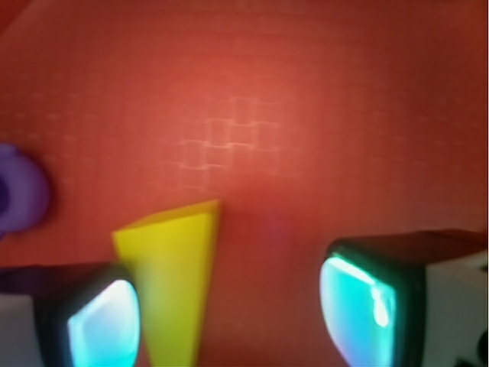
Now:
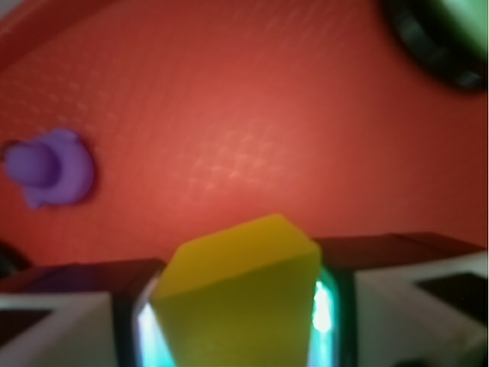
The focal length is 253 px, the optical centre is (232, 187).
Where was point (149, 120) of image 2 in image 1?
[94, 110]
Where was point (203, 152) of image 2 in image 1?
[164, 130]
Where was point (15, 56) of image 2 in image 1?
out of view
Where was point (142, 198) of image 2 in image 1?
[109, 200]
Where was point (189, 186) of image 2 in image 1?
[157, 174]
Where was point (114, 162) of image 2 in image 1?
[69, 168]
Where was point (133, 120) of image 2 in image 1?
[77, 115]
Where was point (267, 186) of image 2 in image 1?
[246, 150]
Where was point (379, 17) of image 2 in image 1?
out of view
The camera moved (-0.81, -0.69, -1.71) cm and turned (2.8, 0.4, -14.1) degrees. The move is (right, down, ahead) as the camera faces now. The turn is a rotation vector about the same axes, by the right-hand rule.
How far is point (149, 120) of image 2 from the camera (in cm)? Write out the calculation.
Match in image 1: (94, 110)
Lens distortion: small
Corrected for the turn = (94, 110) rotated by (-2.8, -0.4, 14.1) degrees = (115, 92)
Disparity in x = 115 − 149 = -34 px
Pixels from centre = 115 − 232 = -117 px
Depth = (focal length × move right − pixels from centre × move ahead) / disparity = (253 × (-0.81) − (-117) × (-1.71)) / (-34) = (-204.93 − 200.07) / (-34) = -405 / (-34) = 11.9 cm
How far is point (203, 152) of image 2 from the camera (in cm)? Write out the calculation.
Match in image 1: (164, 130)
Lens distortion: small
Corrected for the turn = (164, 130) rotated by (-2.8, -0.4, 14.1) degrees = (177, 128)
Disparity in x = 177 − 203 = -26 px
Pixels from centre = 177 − 232 = -55 px
Depth = (focal length × move right − pixels from centre × move ahead) / disparity = (253 × (-0.81) − (-55) × (-1.71)) / (-26) = (-204.93 − 94.05) / (-26) = -298.98 / (-26) = 11.5 cm
